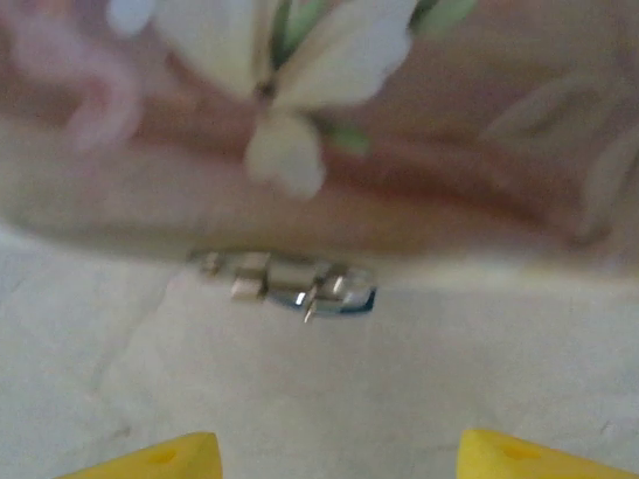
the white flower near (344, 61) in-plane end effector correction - Right: 0 in, then up: 3 in
